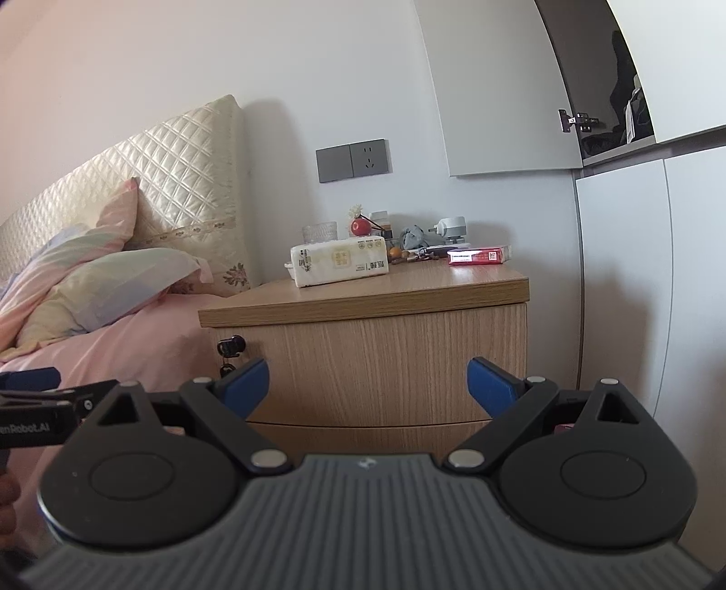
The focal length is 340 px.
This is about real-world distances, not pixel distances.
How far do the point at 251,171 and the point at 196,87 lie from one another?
1.179 feet

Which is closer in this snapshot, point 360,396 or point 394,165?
point 360,396

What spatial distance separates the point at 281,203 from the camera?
818 mm

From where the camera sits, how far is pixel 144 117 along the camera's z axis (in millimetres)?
823

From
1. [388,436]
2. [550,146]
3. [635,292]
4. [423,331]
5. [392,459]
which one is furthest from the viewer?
[550,146]

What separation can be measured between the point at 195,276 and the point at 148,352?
0.223 metres

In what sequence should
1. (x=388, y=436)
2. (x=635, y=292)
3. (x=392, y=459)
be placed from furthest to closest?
(x=635, y=292)
(x=388, y=436)
(x=392, y=459)

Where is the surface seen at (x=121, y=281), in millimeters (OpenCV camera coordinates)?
(-417, 0, 458)

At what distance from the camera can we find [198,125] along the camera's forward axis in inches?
27.38

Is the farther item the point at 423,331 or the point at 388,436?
the point at 388,436

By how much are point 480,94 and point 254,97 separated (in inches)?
23.01

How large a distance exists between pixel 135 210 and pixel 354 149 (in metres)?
0.590

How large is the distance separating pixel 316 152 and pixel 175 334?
54.3 centimetres

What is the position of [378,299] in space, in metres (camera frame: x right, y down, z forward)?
(0.010, 0.019, 0.351)

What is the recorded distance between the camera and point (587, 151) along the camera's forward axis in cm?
63.5

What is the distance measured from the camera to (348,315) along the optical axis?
1.183 ft

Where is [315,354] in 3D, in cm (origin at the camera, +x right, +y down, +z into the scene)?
(-6.2, 8.5, 38.5)

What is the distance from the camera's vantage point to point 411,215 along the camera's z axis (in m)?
0.785

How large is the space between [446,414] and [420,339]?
3.96 inches

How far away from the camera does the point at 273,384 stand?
0.403m

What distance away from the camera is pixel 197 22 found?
0.751 metres

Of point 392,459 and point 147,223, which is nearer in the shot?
point 392,459

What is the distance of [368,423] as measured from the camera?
0.389 meters
